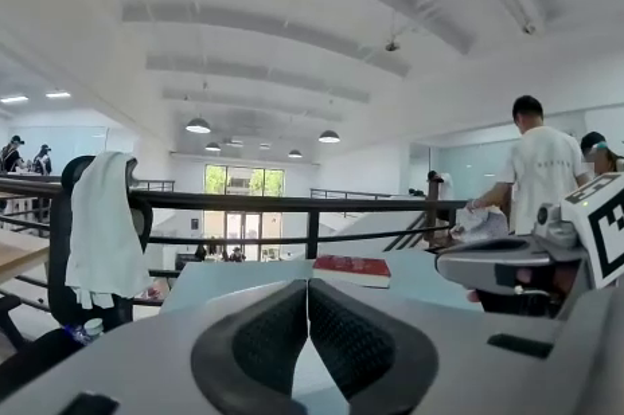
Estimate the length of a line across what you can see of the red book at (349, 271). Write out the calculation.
True size ≈ 27.0 cm
Edge pixels: (313, 269), (390, 274)
Apparent size = √((390 - 313)² + (274 - 269)²) = 77 px
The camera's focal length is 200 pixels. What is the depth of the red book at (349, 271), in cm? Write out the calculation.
Depth = focal length · true size / apparent size = 200 · 27.0 / 77 = 70.1 cm
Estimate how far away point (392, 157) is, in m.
4.852
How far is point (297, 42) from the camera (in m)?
3.380
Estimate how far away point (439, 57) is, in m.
3.237
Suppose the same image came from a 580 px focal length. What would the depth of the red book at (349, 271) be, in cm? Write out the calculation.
Depth = focal length · true size / apparent size = 580 · 27.0 / 77 = 203.4 cm
